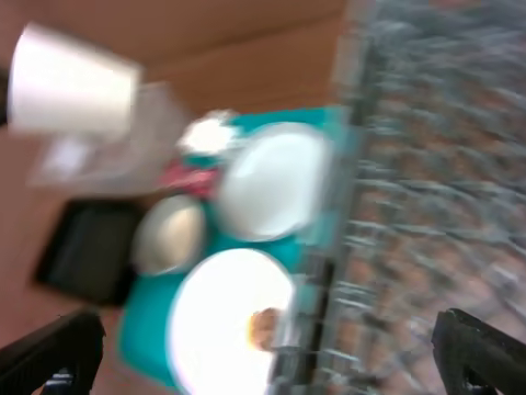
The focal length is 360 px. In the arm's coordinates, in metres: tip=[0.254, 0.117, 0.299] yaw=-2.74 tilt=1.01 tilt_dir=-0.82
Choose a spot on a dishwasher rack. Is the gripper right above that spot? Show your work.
Dishwasher rack: pixel (473, 195)
Going straight down, the gripper lands at: (424, 367)
Offset right in the picture ≈ 0.079 m
Offset up in the picture ≈ 0.157 m
Picture right, in the arm's axes = (cos(yaw), sin(yaw)) = (cos(-2.74), sin(-2.74)) = (-0.920, -0.391)
Picture up, in the arm's axes = (-sin(yaw), cos(yaw)) = (0.391, -0.920)
Move = offset right × picture right + offset up × picture up = 0.079 × (-0.920, -0.391) + 0.157 × (0.391, -0.920) = (-0.011, -0.175) m
Goal = tip + move = (0.254, 0.117) + (-0.011, -0.175) = (0.243, -0.058) m
Distance to move = √((-0.011)² + (-0.175)²) = 0.175 m
Lined up (within 0.02 m)? 0.175 ≥ 0.02, so no
